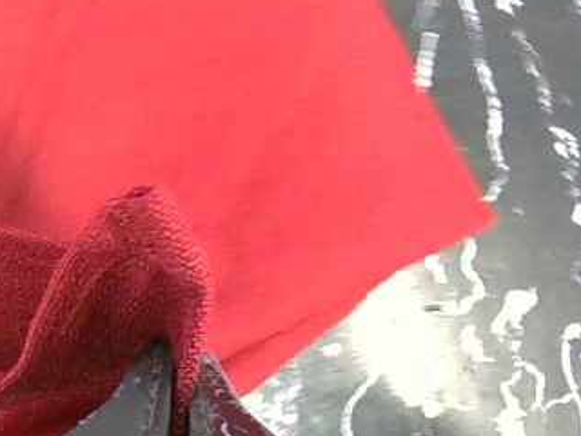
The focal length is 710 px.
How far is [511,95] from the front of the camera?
0.30 metres

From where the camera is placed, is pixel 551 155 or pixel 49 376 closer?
pixel 49 376

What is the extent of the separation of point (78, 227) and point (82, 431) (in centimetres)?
14.0

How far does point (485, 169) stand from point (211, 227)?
12.1 centimetres

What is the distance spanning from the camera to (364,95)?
253 mm

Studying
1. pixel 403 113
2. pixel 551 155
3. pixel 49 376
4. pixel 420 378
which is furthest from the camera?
pixel 551 155

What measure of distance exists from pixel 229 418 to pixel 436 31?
0.735 feet

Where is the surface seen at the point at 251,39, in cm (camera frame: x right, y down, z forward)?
(-1.4, -6.0, 24.7)

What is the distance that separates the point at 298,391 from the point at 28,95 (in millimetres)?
141

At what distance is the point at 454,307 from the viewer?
28.7 centimetres

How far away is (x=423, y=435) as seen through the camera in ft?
0.91

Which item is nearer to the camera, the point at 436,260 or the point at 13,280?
the point at 13,280

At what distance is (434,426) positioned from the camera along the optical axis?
28.0 cm

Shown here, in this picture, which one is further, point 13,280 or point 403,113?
point 403,113

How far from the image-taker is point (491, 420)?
0.29m

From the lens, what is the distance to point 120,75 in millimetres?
236

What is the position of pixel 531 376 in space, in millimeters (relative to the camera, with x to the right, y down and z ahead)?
(97, 65, 297)

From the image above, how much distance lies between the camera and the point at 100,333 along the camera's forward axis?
162 millimetres

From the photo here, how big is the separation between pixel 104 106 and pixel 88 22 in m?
0.03

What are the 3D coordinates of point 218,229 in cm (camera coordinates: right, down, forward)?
(-2.4, 0.4, 23.6)

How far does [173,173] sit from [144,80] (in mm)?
33

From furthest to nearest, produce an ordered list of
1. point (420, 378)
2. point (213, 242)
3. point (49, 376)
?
1. point (420, 378)
2. point (213, 242)
3. point (49, 376)

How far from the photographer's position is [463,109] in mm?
294
